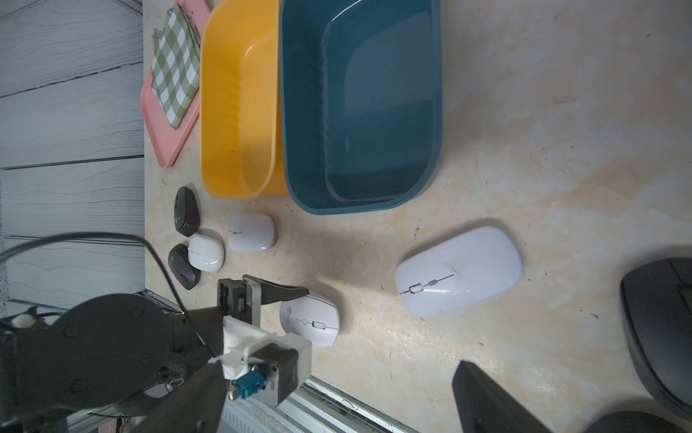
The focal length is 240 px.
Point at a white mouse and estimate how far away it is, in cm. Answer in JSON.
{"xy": [469, 268], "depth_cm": 21.2}
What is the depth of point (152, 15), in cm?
54.4
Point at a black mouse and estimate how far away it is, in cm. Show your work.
Location: (186, 274)
Endpoints: (173, 248), (194, 286)
Size in the image = √((194 - 173)² + (286 - 248)²) = 43 px
True size ≈ 8.4 cm
Distance from the camera = focal length × true size / size in the image = 240 × 8.4 / 43 = 46.9 cm
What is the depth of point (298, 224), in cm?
34.4
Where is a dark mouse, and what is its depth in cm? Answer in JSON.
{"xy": [186, 214], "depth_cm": 46.4}
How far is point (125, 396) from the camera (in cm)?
14.8
